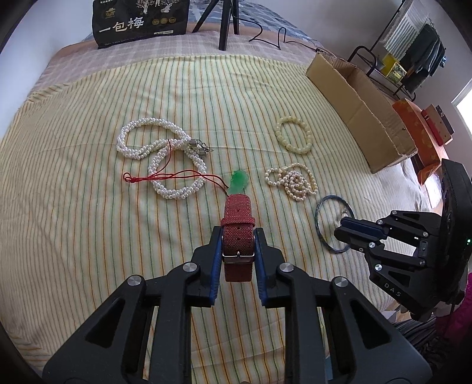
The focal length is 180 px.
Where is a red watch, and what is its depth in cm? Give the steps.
Location: (238, 223)
Opposite edges: (222, 238), (254, 238)
Apparent size = 254 - 222 = 32 px
Real size ≈ 2.0 cm
Distance = focal length · real size / apparent size = 180 · 2.0 / 32 = 11.2 cm
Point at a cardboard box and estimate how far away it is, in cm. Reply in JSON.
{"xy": [384, 140], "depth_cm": 20.2}
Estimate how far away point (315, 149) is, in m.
0.23
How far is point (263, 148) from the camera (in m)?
0.20
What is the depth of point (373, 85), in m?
0.30
